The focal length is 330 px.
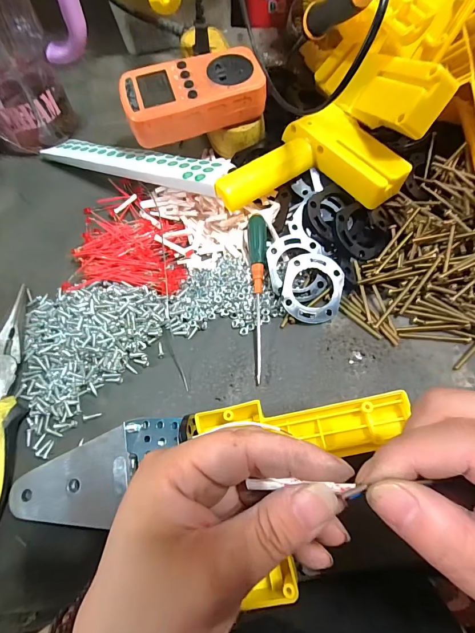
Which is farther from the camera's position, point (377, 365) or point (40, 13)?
point (40, 13)

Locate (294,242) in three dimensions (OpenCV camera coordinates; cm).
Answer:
(5.0, -6.5, 29.2)

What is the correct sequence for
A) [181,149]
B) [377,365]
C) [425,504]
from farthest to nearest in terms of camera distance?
[181,149] → [377,365] → [425,504]

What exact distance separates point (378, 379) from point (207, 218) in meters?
0.21

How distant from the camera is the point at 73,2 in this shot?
0.921 ft

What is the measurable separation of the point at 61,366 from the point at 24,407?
40 mm

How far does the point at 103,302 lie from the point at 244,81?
232 mm

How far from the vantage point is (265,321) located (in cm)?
28.7

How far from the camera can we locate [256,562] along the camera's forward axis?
0.12 metres

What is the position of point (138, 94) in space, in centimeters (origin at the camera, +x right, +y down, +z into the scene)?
(-8.9, -19.9, 29.8)

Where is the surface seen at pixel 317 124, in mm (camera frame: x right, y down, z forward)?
(71, -172, 299)

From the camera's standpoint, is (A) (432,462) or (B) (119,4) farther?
(B) (119,4)

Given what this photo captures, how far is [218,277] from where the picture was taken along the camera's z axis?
297 mm

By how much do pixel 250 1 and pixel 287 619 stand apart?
61.6 cm

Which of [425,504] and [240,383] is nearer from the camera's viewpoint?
[425,504]

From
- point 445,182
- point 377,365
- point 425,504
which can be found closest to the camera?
point 425,504

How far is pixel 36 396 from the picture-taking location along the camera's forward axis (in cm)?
27.0

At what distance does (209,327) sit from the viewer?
28.9 centimetres

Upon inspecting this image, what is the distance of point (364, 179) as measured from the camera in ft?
0.90

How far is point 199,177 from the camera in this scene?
28.3 centimetres

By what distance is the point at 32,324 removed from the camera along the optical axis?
0.29m

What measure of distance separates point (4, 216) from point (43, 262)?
8.3 cm

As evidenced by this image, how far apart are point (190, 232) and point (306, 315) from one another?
0.14 metres
